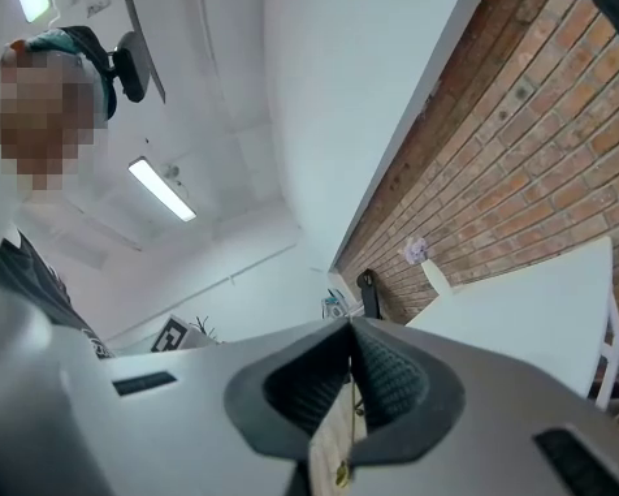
| farther from lens, the point at (x=429, y=103) or the point at (x=441, y=198) | the point at (x=441, y=198) |
| camera-to-point at (x=275, y=281) distance | 328.8 cm |
| the point at (x=325, y=171) depth | 136.1 cm |
| measured depth of the point at (x=334, y=120) | 92.6 cm |
| the point at (x=445, y=59) distance from viewpoint | 32.6 cm |
| the point at (x=355, y=276) camera depth | 244.2 cm |
